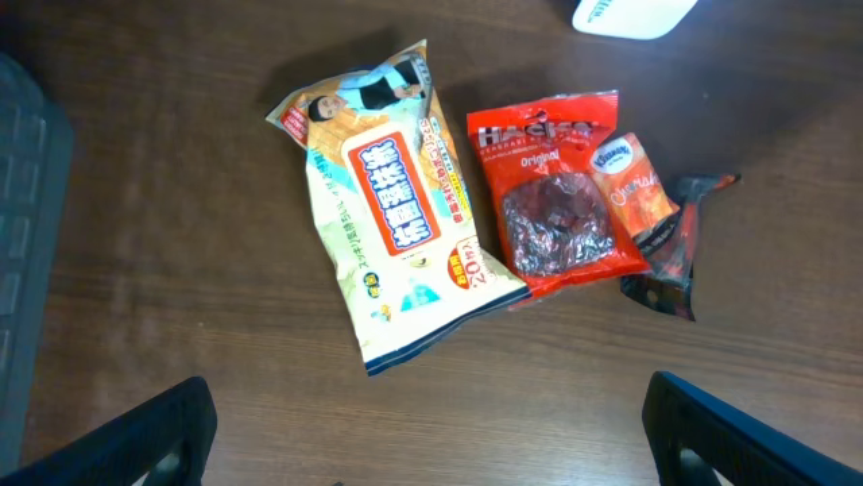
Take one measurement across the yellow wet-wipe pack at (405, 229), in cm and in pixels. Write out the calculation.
Actual size: about 20.2 cm
Opposite edges: (342, 76), (448, 332)
Apparent size = sqrt((448 - 342)^2 + (332 - 76)^2) = 277 px
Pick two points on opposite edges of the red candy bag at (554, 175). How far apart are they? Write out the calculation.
Actual size: about 14.3 cm
Opposite edges: (540, 100), (576, 284)
Apparent size = sqrt((576 - 540)^2 + (284 - 100)^2) = 187 px
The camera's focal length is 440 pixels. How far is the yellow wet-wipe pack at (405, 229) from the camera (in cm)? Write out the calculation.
Distance from the camera = focal length * actual size / apparent size = 440 * 20.2 / 277 = 32.1 cm
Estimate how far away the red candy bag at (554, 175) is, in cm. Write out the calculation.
Distance from the camera = focal length * actual size / apparent size = 440 * 14.3 / 187 = 33.6 cm
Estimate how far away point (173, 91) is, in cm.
34.7
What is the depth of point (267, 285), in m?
0.343
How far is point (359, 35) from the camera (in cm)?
36.5
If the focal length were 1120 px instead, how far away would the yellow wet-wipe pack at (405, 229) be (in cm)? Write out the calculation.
Distance from the camera = focal length * actual size / apparent size = 1120 * 20.2 / 277 = 81.7 cm
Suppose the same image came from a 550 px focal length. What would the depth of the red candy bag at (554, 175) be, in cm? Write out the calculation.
Distance from the camera = focal length * actual size / apparent size = 550 * 14.3 / 187 = 42.1 cm
